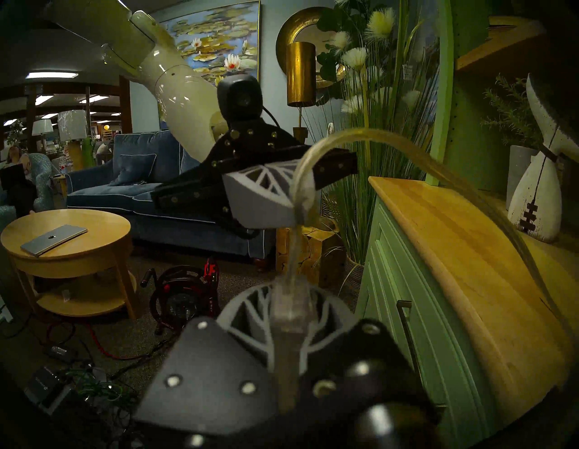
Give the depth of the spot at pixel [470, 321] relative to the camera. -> It's about 12.5 cm away.
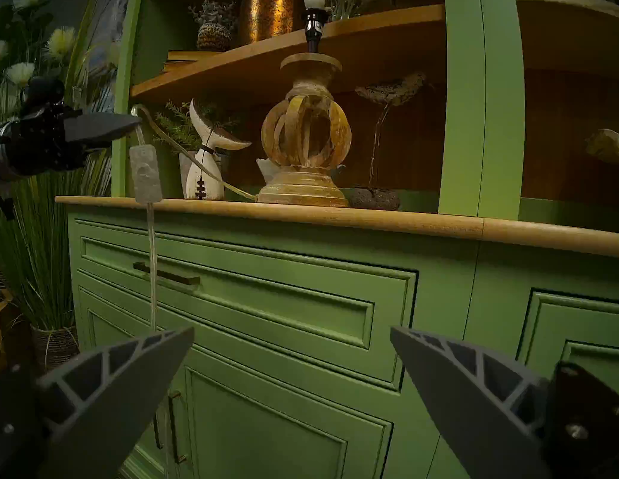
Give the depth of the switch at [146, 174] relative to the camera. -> It's about 29.0 cm away.
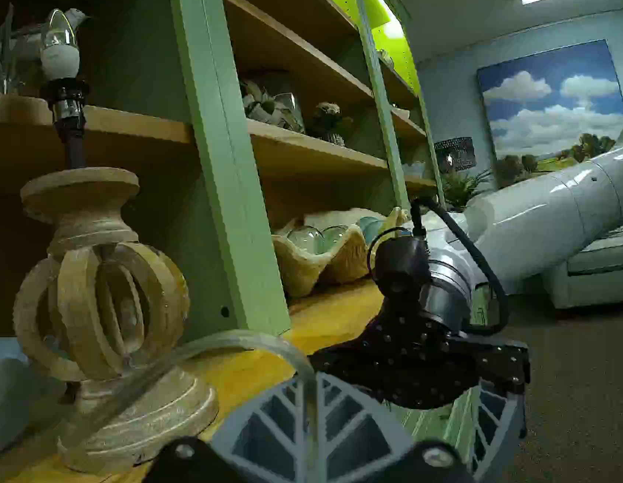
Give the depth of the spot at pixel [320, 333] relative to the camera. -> It's about 50.4 cm away.
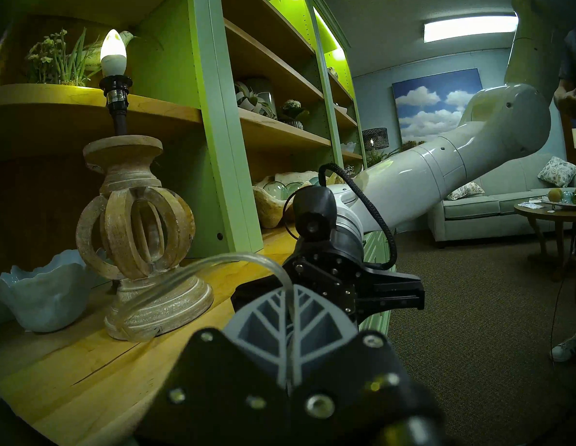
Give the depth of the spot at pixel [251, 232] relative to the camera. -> It's about 53.7 cm away.
